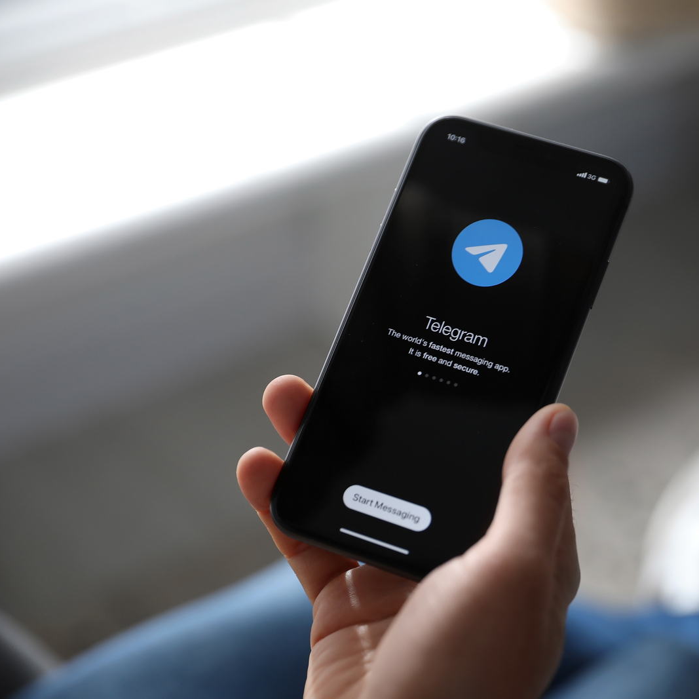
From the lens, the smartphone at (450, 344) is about 42.5 cm away.
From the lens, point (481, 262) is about 42.7 cm away.
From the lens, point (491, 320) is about 42.4 cm away.
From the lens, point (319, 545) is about 41.9 cm away.
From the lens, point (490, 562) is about 36.7 cm away.
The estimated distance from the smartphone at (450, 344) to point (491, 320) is 1.5 cm.
